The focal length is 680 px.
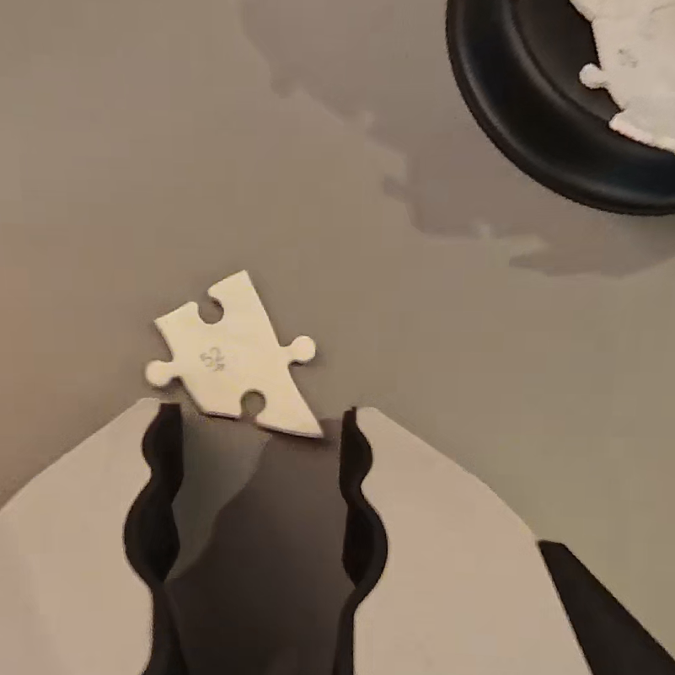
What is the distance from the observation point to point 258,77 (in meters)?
0.173

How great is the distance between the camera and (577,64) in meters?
0.181

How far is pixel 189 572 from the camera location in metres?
0.133

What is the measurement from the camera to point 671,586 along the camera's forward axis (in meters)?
0.151

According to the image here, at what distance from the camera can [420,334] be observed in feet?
0.524

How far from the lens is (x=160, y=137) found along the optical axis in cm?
16.4

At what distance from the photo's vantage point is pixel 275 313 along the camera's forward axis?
0.155 meters

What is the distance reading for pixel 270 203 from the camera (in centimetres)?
16.4
